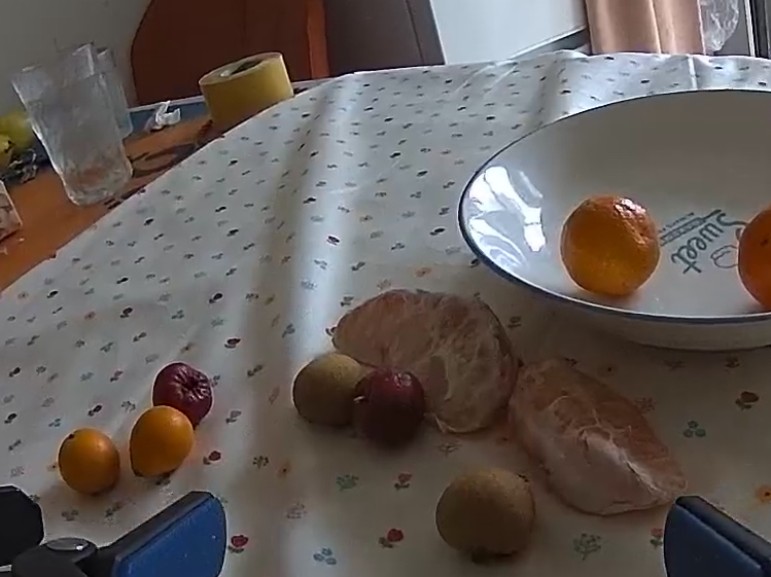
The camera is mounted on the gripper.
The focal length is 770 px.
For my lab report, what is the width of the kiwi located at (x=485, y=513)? Side to side, the width of the kiwi located at (x=485, y=513) is about 0.028 m.
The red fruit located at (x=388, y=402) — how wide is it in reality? The red fruit located at (x=388, y=402) is roughly 0.025 m across.
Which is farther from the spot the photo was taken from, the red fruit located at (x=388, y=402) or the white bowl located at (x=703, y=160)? Of the red fruit located at (x=388, y=402) and the white bowl located at (x=703, y=160), the one sitting further away is the white bowl.
